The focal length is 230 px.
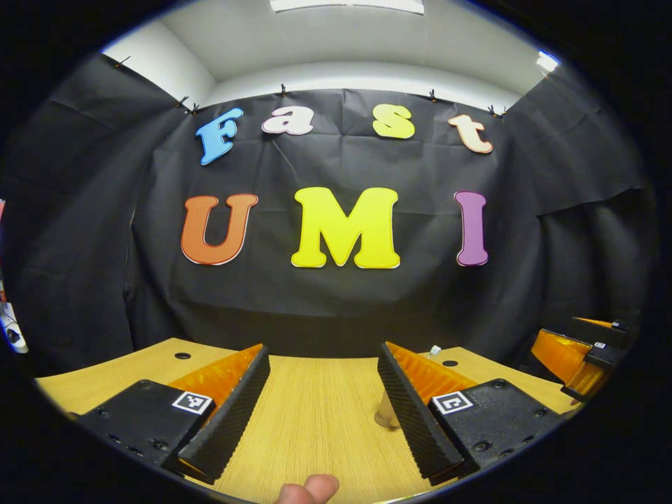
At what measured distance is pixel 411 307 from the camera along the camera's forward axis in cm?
41.7

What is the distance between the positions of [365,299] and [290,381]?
22.5cm

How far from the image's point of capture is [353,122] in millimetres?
424

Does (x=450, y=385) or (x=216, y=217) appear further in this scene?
(x=216, y=217)

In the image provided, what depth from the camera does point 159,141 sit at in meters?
0.370

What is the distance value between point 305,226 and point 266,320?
22.9 centimetres

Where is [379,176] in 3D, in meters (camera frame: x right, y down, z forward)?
(0.087, -0.171, 0.414)

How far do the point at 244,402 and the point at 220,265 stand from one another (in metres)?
0.410

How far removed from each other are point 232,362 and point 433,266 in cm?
39.9

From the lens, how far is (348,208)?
1.377ft

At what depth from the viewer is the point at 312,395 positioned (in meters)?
0.297

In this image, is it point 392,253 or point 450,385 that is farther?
point 392,253

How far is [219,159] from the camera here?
0.433m

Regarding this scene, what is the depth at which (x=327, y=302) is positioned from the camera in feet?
1.368

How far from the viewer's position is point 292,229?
17.05 inches

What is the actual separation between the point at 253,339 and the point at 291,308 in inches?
4.64

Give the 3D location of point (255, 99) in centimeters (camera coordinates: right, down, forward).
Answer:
(-19.8, -44.4, 41.8)

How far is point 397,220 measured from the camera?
0.409 m

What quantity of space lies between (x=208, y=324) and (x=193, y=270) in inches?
5.56

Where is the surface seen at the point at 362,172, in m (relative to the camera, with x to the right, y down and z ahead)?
(0.055, -0.180, 0.420)
